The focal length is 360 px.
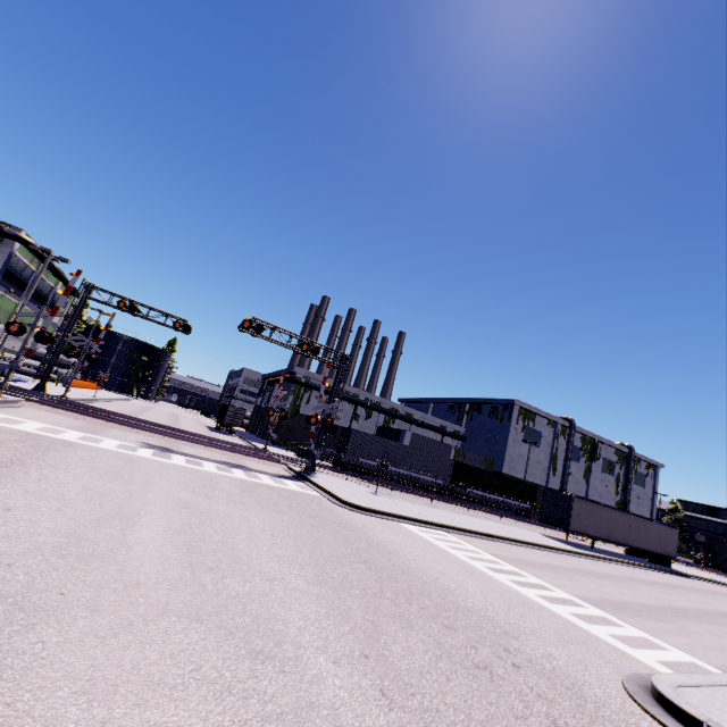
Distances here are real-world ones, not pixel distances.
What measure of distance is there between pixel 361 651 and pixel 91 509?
244 inches

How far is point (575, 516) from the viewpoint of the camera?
2855 cm

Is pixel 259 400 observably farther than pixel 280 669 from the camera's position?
Yes

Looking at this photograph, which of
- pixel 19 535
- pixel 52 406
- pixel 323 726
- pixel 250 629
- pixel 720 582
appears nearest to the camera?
pixel 323 726

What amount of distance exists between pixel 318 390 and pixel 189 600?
44548 mm

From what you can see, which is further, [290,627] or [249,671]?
[290,627]

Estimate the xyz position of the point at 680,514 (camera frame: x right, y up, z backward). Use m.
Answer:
(56.61, -26.84, -64.81)

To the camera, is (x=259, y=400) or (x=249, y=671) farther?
(x=259, y=400)

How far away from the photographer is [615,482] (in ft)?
210

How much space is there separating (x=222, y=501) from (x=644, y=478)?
82871mm

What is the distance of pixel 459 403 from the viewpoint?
64.8m

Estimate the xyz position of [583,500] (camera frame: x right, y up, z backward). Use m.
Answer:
(17.59, -10.96, -29.09)

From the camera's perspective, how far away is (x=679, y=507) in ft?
213

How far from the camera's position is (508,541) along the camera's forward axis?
20.8 meters

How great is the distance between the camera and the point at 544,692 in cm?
546

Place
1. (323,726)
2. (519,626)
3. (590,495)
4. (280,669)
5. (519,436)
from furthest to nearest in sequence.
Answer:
(590,495), (519,436), (519,626), (280,669), (323,726)

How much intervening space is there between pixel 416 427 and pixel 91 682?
56.0 m

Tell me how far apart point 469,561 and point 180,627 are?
11049 mm

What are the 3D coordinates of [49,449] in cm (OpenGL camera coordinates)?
(-1002, -274, -1160)

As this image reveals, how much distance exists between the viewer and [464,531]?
19172 mm

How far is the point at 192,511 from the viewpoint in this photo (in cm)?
938

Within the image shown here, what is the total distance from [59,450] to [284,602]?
34.5 ft

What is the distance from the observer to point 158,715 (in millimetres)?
3189
